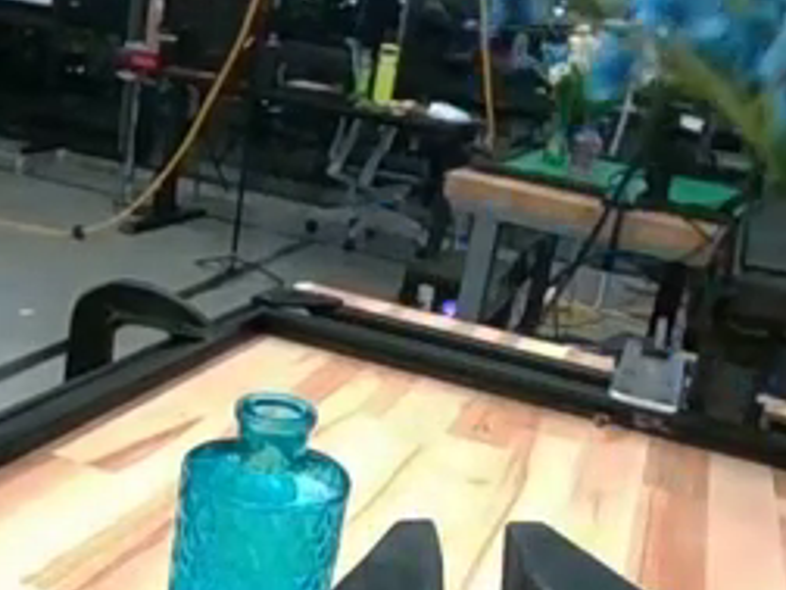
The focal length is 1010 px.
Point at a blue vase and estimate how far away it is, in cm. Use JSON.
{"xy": [251, 541], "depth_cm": 35.2}
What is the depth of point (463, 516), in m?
0.563
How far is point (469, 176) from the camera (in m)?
2.003
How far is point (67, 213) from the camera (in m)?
4.599
